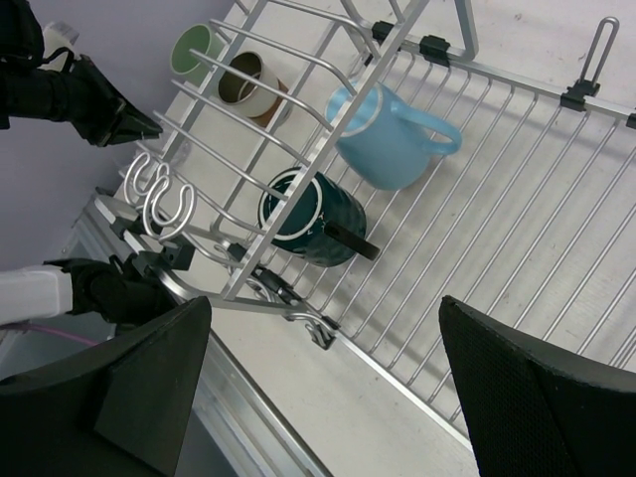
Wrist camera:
how far sideways is the dark teal cup near [313, 219] from the tool tip
Answer in centimetres.
Should be 1.0 cm left.

My fingers vs the light-blue mug near [393, 139]: how far apart, left to right, in centimetres?
Just about 6.0 cm right.

Moving forward 10 cm along where it's aimed, does the hand stay short of the light-blue mug near [393, 139]? Reply YES or NO.
YES

